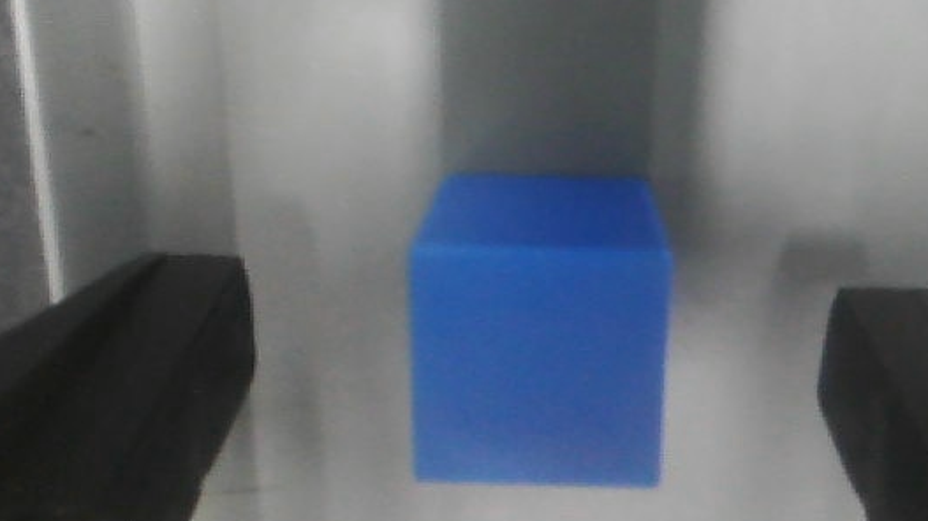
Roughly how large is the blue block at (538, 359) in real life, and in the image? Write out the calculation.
Actual size ~ 4.7 cm
Edges: (536, 483), (543, 177)
Size in pixels = sqrt((543 - 536)**2 + (483 - 177)**2) = 306 px
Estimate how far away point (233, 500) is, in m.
0.159
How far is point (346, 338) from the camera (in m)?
0.151
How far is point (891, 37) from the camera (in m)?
0.133
